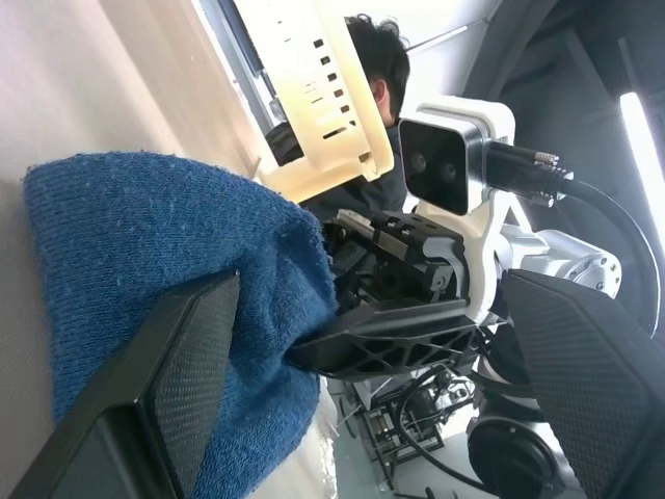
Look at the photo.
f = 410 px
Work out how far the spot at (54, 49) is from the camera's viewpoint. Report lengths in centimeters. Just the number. 11.9
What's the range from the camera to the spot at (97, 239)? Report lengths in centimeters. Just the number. 7.8
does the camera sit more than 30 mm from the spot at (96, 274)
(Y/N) Y
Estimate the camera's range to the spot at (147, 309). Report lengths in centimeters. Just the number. 8.3
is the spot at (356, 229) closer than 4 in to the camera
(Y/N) N
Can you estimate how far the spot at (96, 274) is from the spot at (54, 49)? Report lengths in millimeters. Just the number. 86
